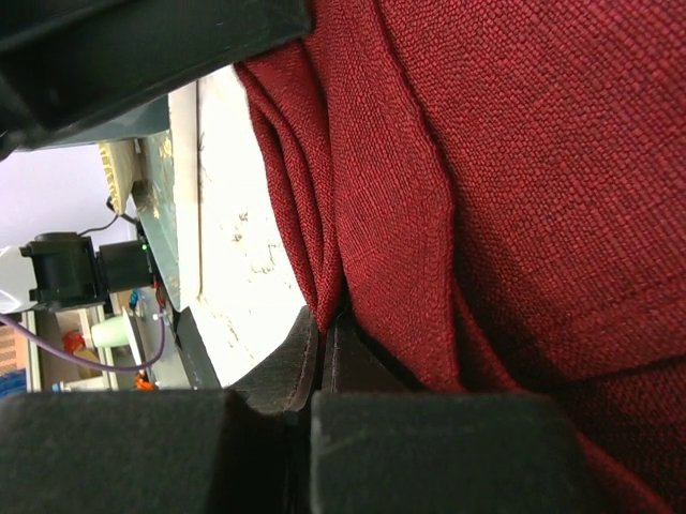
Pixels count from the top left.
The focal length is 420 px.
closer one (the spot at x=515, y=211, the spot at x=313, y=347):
spot at x=515, y=211
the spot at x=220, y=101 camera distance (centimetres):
22.8
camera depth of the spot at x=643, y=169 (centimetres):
6.3
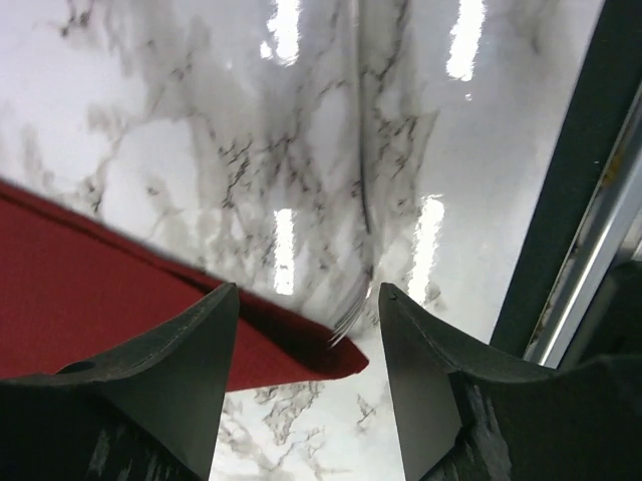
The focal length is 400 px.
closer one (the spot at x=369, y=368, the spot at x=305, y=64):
spot at x=305, y=64
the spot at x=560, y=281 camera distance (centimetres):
19.4
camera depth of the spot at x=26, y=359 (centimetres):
23.8
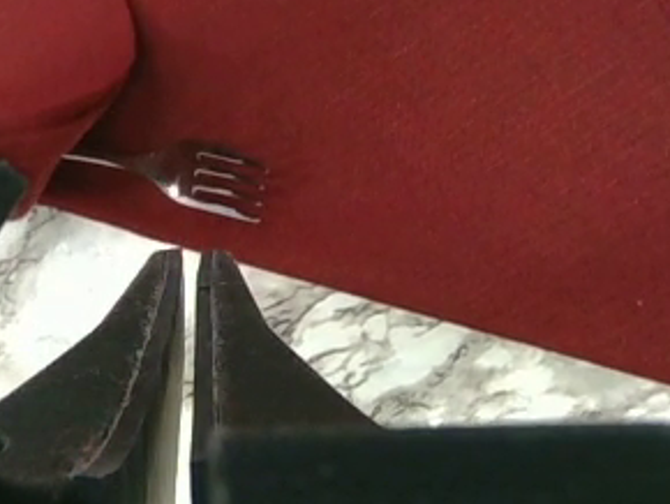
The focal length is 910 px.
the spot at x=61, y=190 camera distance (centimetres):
38.1
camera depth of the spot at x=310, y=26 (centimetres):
33.6
